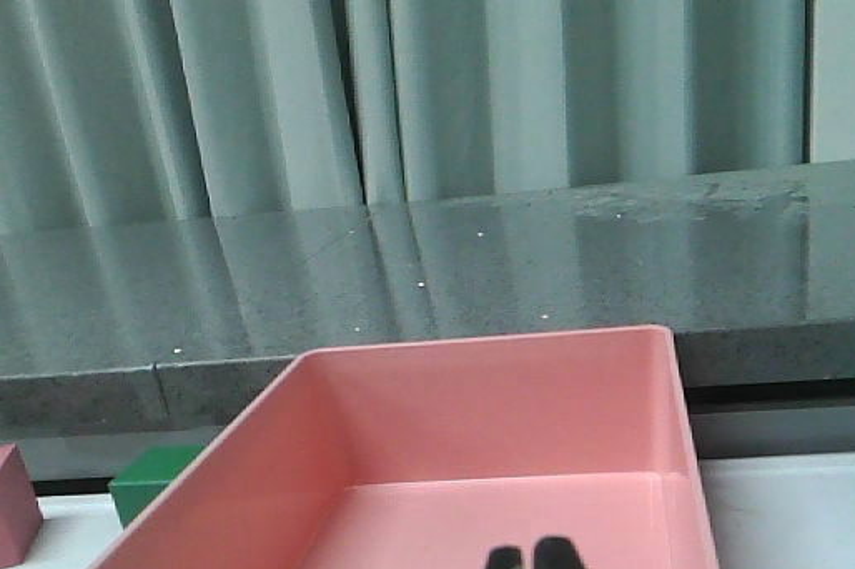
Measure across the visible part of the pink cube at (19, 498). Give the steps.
True size ≈ 6.9 cm
Opposite edges: (19, 456), (19, 563)
Size in the image = 563 - 456 = 107 px
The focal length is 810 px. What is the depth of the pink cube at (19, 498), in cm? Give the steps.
Depth = focal length * true size / size in the image = 810 * 6.9 / 107 = 52.2 cm
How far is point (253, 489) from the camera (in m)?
0.432
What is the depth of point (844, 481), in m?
0.497
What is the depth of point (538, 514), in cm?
49.3
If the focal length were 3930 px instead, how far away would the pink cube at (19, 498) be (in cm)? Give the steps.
Depth = focal length * true size / size in the image = 3930 * 6.9 / 107 = 253.4 cm
